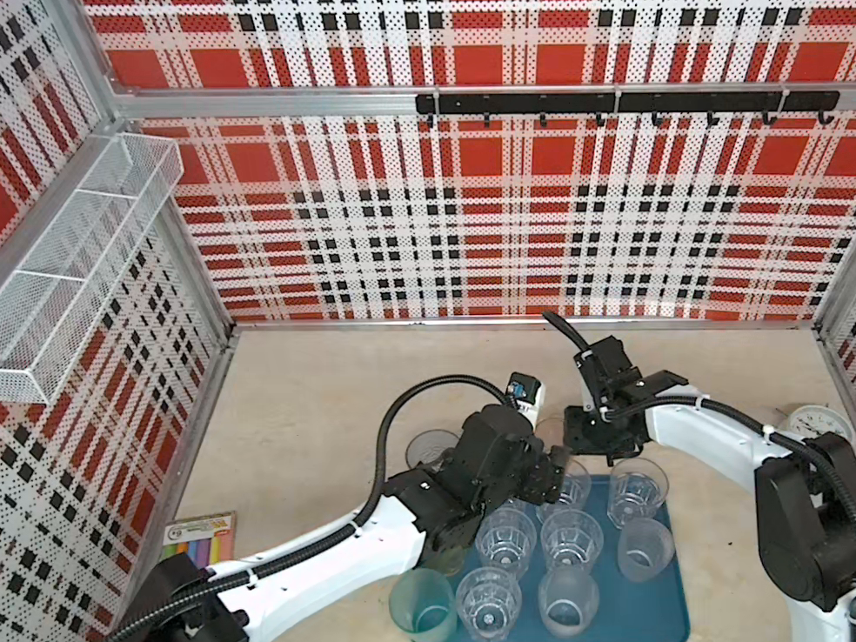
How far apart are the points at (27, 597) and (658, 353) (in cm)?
101.0
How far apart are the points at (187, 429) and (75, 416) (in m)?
0.293
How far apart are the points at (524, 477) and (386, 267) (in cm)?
61.8
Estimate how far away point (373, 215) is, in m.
1.097
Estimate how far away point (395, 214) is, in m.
1.096
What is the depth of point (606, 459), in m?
0.855
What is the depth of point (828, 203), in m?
1.074
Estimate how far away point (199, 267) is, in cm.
114.5
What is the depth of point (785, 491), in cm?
53.2
